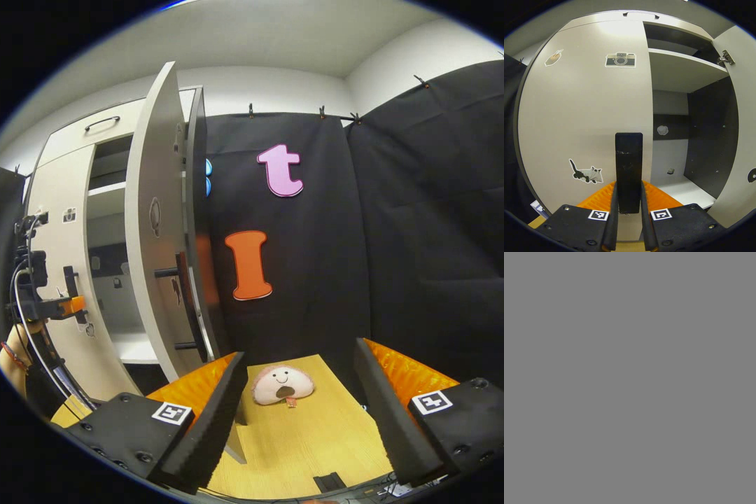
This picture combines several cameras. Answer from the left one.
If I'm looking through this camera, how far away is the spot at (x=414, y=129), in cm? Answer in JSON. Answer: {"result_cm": 44.0}
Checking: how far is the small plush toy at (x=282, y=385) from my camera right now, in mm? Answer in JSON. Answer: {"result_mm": 301}
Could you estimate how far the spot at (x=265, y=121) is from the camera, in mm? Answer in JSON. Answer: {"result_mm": 553}
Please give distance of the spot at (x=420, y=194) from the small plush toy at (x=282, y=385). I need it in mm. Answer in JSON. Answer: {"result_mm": 627}
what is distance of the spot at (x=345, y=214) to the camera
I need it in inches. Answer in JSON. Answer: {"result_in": 22.7}
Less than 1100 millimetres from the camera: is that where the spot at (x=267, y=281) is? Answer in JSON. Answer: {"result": true}
